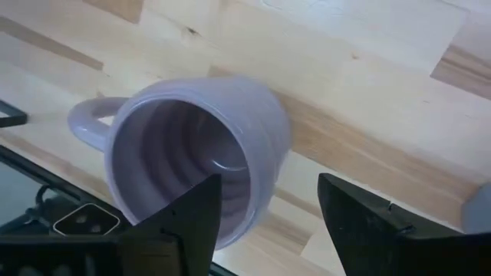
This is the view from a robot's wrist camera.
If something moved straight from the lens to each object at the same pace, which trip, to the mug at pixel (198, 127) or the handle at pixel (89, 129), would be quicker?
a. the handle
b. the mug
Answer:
a. the handle
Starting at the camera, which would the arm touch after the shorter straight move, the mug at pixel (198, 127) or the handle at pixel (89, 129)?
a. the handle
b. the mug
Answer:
a. the handle
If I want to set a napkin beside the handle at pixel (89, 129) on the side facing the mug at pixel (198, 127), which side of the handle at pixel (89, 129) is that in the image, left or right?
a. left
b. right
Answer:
b. right
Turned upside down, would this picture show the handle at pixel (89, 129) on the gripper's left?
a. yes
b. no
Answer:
b. no
